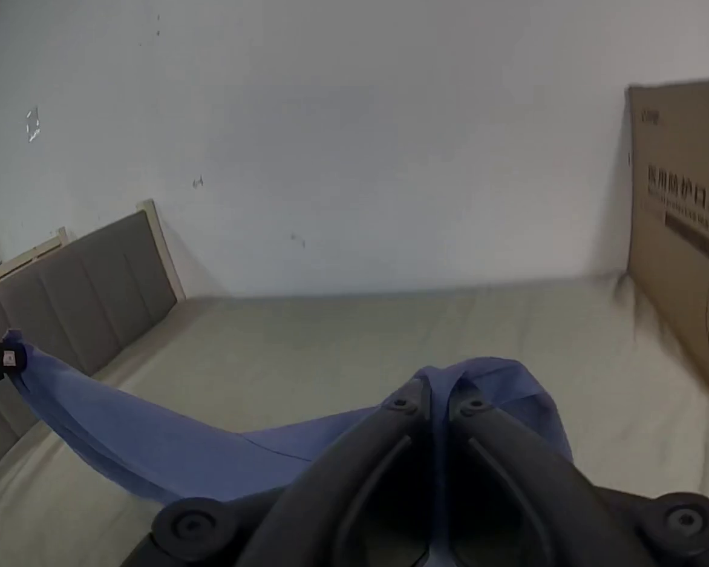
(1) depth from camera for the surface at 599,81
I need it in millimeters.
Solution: 555
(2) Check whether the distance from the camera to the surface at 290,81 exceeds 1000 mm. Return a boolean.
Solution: false
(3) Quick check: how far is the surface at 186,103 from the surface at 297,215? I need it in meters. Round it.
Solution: 0.53
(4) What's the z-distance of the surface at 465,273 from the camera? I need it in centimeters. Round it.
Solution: 88
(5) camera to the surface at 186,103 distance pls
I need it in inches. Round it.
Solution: 36
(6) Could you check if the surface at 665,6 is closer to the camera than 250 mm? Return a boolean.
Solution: false
